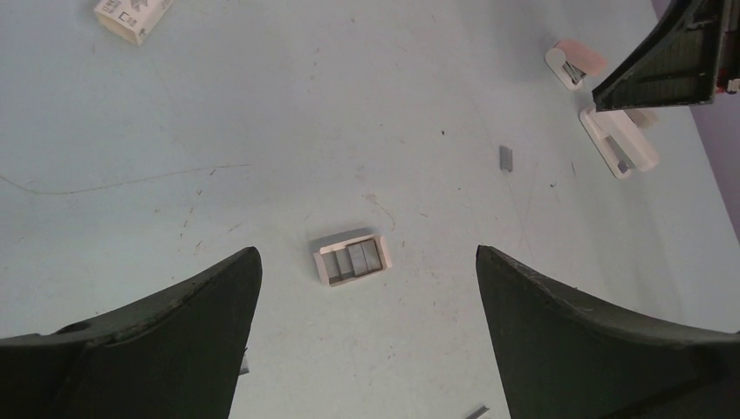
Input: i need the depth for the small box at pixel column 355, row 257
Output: 32.5 cm
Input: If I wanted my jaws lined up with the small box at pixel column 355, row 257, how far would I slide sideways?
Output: Left 1.2 cm
